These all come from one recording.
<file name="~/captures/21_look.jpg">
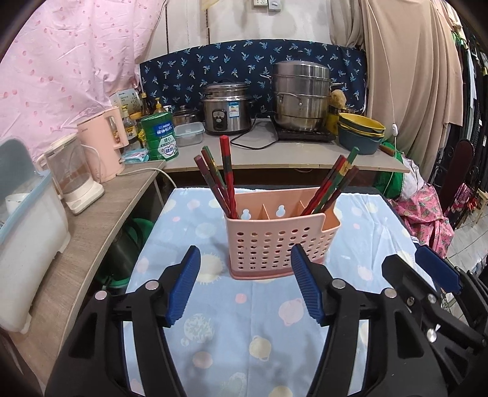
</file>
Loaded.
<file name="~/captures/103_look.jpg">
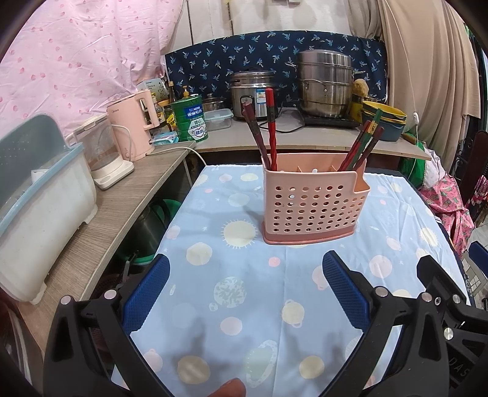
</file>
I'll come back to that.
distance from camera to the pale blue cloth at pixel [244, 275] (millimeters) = 283
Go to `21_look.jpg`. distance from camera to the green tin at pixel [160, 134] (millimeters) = 624
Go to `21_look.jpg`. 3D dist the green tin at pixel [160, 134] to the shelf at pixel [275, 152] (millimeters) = 445
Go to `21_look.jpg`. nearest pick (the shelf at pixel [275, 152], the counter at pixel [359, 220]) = counter
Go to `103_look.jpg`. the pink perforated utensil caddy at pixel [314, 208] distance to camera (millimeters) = 276
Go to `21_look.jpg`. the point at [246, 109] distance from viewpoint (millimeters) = 859
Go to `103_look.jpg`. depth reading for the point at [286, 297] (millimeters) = 247
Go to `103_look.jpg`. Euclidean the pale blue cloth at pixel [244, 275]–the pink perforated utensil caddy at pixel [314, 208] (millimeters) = 153
